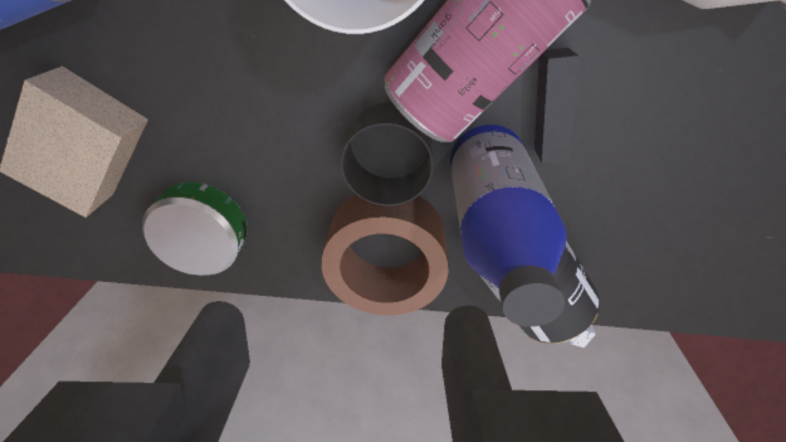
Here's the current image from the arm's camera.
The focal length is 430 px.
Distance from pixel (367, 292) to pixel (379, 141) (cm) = 13.7cm
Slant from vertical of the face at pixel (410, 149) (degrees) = 90 deg
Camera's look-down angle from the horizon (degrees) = 56 deg
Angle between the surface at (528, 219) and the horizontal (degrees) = 63 deg
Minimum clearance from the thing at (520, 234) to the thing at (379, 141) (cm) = 1.8cm
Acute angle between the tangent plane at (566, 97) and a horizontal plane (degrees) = 0 deg
